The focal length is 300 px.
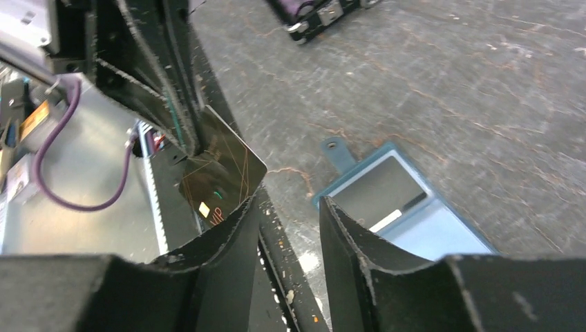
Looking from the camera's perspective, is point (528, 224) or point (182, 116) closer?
point (182, 116)

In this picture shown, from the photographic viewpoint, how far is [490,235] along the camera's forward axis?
24.4 centimetres

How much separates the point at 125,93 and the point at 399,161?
23.9 centimetres

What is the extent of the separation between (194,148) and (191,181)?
3.2cm

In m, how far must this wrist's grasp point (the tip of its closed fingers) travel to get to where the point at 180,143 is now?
0.083

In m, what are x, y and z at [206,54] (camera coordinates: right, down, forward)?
(-0.147, -0.194, 0.513)

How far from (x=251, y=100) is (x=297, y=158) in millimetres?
126

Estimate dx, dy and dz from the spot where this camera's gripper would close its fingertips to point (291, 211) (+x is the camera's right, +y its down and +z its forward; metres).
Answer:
(0.002, 0.031, 0.179)

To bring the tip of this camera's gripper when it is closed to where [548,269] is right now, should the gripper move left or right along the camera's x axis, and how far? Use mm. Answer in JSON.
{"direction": "right", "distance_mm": 29}

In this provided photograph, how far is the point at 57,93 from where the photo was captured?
2.086ft

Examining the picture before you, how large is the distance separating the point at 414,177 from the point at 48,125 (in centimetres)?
69.1

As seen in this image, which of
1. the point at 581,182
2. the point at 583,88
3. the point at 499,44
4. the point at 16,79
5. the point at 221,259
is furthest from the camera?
the point at 16,79

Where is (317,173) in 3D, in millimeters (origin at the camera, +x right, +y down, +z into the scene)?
(29, 7, 333)

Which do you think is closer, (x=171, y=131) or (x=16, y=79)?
(x=171, y=131)

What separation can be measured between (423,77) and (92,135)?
0.577m

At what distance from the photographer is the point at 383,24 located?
14.84 inches

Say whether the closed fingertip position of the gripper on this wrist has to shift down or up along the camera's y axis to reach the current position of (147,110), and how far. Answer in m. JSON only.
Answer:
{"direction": "up", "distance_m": 0.054}

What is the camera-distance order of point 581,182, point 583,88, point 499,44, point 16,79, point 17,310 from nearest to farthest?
point 17,310 < point 581,182 < point 583,88 < point 499,44 < point 16,79

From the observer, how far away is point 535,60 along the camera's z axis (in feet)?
0.927

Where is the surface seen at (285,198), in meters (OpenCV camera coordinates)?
(-0.007, 0.035, 0.338)

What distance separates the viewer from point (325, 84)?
379 mm

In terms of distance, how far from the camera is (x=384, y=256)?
74mm

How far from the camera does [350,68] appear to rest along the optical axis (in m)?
0.372

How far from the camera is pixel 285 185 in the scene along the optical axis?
1.131 ft

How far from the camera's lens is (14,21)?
0.517 metres

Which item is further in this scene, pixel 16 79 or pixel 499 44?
pixel 16 79

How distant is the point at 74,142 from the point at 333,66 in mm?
525
